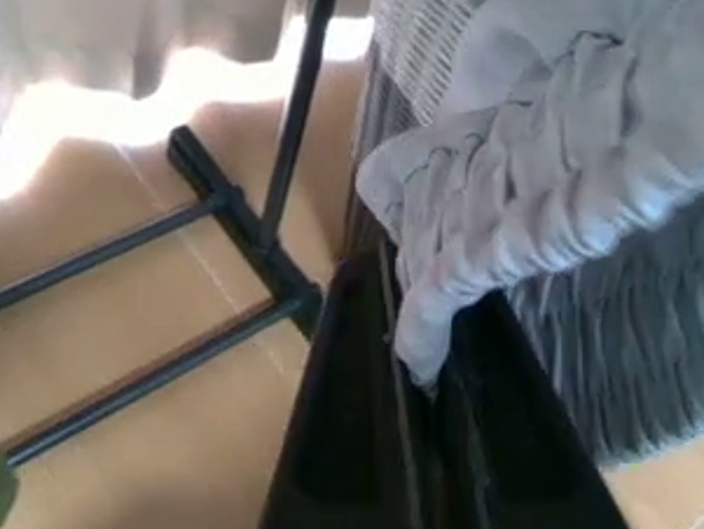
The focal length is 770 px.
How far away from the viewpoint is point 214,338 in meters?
0.84

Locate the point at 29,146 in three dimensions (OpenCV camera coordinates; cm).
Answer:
(-37.4, -13.5, 88.6)

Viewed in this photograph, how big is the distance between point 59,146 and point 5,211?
0.11m

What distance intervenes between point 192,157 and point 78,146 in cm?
13.6

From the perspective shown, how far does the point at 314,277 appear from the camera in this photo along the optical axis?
903 millimetres

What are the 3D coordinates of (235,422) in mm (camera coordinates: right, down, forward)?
(-126, 170, 805)

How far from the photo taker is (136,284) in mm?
840

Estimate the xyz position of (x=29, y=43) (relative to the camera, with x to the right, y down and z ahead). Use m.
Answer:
(-0.332, -0.226, 0.790)

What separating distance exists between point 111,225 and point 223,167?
161mm

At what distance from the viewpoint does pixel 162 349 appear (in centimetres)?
81.9

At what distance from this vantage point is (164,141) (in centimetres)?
93.9

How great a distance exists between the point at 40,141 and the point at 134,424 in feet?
1.19

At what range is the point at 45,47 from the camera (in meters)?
0.81

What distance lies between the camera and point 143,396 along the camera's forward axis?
789 mm

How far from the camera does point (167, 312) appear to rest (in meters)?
0.83

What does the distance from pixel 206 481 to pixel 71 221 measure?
325 millimetres

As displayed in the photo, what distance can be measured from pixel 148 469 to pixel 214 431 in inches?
3.02

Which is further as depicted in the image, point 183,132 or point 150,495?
point 183,132

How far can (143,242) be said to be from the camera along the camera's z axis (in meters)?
0.87

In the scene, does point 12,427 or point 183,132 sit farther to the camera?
point 183,132
